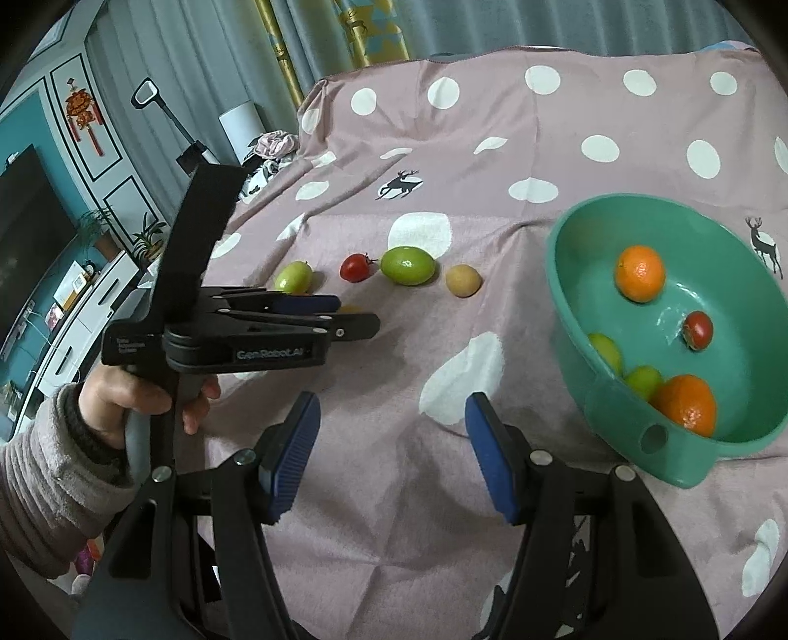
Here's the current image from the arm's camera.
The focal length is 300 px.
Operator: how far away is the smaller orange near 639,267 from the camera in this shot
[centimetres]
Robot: Roughly 17.3 cm.
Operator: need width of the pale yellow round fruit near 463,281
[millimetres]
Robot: It measures about 28 mm.
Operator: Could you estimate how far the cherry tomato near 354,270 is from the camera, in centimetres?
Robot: 29.3 cm.
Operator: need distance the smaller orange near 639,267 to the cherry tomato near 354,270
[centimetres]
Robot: approx 25.7 cm
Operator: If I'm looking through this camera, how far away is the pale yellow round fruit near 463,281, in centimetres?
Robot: The camera is 24.0 cm from the pale yellow round fruit near 463,281.
